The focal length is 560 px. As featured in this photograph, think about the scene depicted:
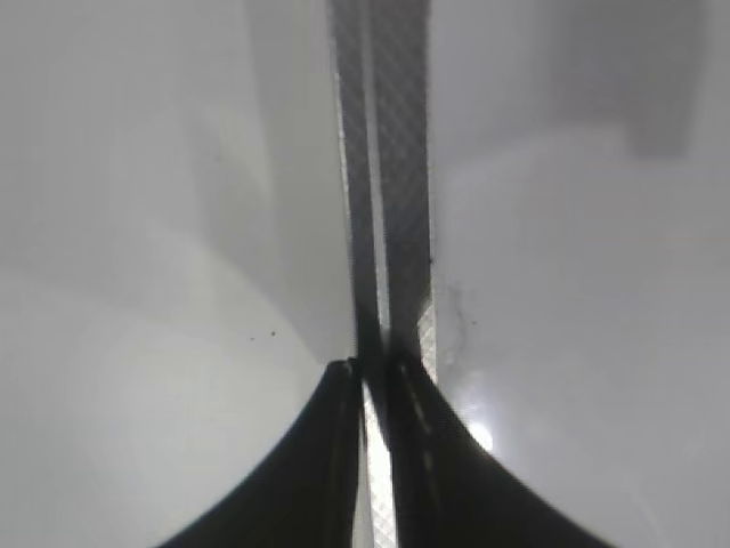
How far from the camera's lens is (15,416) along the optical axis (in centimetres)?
18.2

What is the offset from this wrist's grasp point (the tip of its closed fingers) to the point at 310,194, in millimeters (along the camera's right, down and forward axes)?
(-17, -52, 30)

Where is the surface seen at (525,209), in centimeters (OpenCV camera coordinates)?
(4.4, -1.2, 15.3)

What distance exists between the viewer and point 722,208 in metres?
0.152

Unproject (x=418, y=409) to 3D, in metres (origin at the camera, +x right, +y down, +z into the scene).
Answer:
(0.009, 0.026, 0.095)

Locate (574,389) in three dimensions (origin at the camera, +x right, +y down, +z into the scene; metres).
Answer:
(0.063, 0.040, 0.169)

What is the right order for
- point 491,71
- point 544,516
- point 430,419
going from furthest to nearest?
1. point 491,71
2. point 430,419
3. point 544,516

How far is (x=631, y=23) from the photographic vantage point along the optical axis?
0.443 ft

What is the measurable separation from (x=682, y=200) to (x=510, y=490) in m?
0.112

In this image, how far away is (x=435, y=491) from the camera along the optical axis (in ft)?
0.242

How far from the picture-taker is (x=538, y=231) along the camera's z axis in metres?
0.155

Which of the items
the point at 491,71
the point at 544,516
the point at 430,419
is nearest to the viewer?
the point at 544,516

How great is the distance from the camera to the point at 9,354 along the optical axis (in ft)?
0.571

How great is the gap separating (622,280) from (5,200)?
0.172 metres

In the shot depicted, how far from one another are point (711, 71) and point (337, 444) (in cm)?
12.8

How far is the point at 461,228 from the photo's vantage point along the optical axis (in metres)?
0.155

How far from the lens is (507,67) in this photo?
0.463 ft

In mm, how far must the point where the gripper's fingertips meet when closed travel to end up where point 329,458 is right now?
40

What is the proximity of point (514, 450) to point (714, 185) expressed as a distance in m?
0.097

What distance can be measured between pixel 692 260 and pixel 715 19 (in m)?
0.063

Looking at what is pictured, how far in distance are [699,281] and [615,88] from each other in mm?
62

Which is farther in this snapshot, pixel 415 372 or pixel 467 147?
pixel 467 147

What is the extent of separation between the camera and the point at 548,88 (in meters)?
0.142

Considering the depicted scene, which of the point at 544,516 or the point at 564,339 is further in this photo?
the point at 564,339

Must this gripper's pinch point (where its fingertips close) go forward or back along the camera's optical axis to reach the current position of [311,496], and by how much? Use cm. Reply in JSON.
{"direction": "back", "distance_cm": 4.8}

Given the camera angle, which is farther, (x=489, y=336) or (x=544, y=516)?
(x=489, y=336)
